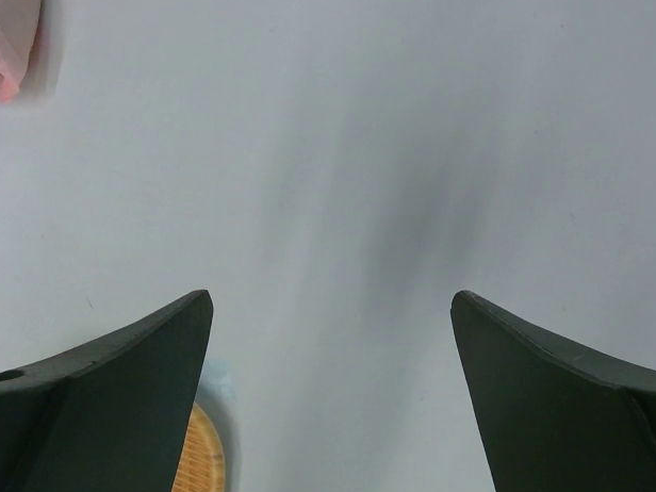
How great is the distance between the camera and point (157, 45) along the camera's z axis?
1.170 feet

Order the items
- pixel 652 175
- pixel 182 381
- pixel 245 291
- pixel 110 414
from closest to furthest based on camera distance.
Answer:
pixel 110 414, pixel 182 381, pixel 652 175, pixel 245 291

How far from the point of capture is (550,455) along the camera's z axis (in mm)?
82

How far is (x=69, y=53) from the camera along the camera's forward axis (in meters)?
0.383

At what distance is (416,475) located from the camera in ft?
0.947

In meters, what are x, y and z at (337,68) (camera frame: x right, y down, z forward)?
(0.007, -0.132, 0.312)

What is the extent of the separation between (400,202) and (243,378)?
182 millimetres

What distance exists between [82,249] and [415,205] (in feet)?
0.969

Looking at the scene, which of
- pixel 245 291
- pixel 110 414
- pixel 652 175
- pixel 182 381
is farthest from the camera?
pixel 245 291

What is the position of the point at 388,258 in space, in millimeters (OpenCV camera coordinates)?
(43, 9, 298)

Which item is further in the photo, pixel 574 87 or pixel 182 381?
pixel 574 87

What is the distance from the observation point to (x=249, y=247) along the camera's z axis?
328 mm

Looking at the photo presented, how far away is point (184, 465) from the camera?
0.326m

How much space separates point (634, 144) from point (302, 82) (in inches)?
9.02

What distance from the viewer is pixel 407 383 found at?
292mm

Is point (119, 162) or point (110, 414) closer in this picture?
point (110, 414)

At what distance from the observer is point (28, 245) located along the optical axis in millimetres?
392

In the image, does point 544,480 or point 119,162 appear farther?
point 119,162

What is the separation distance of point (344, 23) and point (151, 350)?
0.289 meters

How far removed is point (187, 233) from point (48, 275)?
15.3 cm

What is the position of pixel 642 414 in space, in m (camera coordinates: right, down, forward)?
(0.044, 0.024, 0.057)

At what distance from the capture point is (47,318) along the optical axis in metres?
0.384

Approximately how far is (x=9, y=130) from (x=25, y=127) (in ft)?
0.065
